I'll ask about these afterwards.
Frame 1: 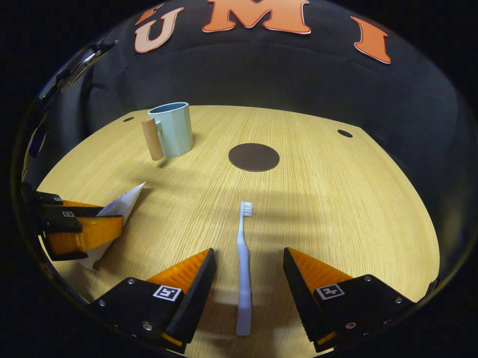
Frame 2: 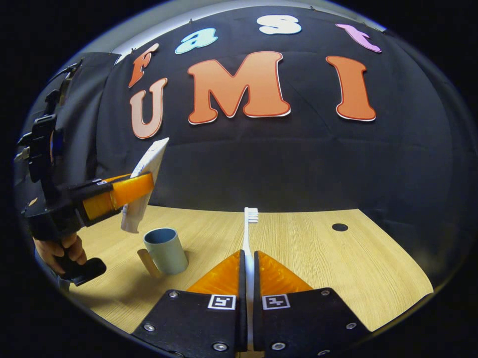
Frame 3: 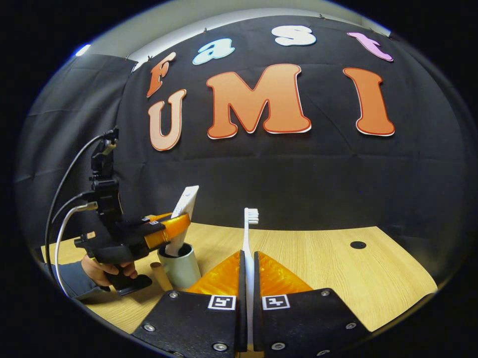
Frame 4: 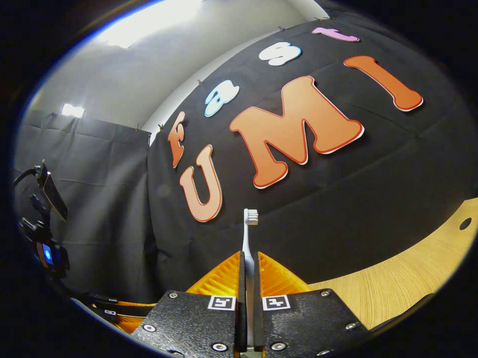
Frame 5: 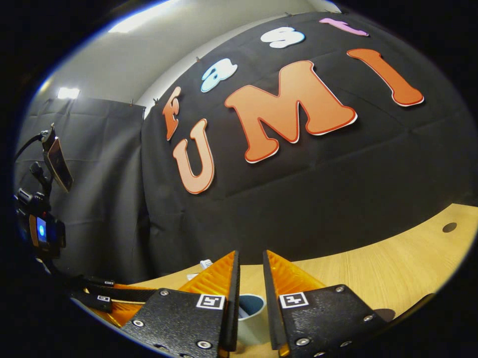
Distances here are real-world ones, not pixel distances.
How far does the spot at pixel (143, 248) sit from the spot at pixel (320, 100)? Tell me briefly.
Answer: Straight line: 117.4 cm.
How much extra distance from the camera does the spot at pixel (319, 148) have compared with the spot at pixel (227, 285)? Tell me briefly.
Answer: Estimated 31.0 cm.
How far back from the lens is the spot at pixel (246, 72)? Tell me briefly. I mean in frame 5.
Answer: Looks like 50.9 cm.
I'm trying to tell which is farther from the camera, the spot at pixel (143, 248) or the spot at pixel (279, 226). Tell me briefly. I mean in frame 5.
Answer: Probably the spot at pixel (143, 248).
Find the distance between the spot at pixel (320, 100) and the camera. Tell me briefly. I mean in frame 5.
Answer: 36.3 cm from the camera.
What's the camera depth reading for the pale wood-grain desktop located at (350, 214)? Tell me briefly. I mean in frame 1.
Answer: It's 17.9 cm away.
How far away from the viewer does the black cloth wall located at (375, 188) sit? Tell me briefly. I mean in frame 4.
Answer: Around 27.8 cm.
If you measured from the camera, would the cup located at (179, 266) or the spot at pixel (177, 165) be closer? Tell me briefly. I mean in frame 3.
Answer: The cup located at (179, 266) is closer to the camera.
